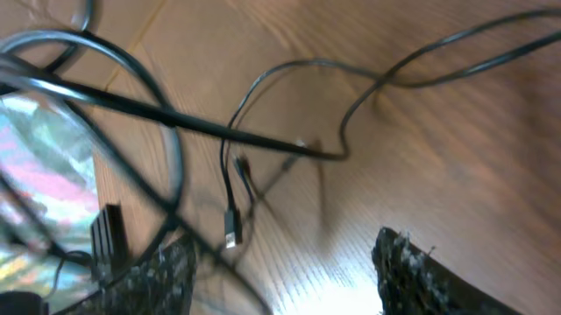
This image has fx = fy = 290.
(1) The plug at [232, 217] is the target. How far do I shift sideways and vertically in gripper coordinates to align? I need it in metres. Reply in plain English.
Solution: Aligning the claw with the plug at [232, 217] in the gripper's frame takes 0.052 meters to the left and 0.125 meters down.
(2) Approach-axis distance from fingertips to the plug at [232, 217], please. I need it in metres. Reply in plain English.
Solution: The plug at [232, 217] lies ahead of the gripper tips, along the gripper axis, by 0.191 meters.
